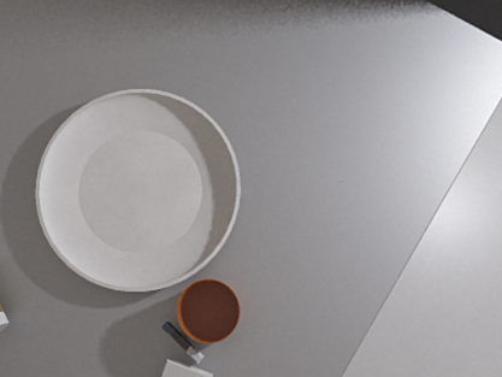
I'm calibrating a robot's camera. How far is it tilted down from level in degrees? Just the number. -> 80
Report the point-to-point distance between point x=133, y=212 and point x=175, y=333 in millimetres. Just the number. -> 165
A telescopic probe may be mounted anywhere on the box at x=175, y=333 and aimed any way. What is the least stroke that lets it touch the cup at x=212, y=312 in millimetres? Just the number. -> 7
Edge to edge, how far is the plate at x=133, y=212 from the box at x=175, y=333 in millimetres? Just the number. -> 40
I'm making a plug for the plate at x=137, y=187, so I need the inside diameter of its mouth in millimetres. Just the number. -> 249
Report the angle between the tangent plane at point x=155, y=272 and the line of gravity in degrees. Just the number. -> 67
